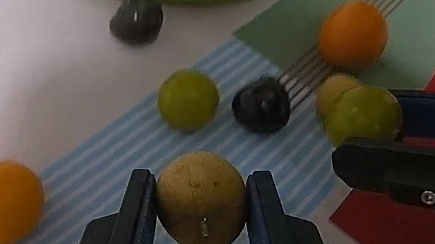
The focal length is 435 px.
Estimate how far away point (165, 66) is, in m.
0.23
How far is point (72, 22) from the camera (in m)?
0.25
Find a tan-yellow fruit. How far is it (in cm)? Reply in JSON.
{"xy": [203, 210], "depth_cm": 10.6}
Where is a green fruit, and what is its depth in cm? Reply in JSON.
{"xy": [188, 99], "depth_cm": 19.5}
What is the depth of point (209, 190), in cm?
10.7
